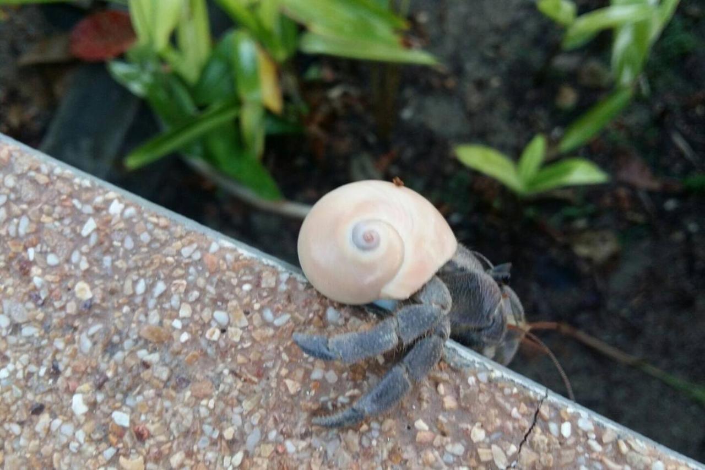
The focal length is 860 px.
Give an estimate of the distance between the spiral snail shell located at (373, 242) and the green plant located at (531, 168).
13.9 centimeters
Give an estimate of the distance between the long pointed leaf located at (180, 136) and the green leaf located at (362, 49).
8.1 centimeters
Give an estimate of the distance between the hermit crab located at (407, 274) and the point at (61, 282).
10.8 centimeters
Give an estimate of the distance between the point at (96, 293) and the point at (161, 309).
2.1 centimeters
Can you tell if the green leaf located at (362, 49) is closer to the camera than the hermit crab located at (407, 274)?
No
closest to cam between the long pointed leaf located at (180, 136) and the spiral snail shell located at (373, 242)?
The spiral snail shell
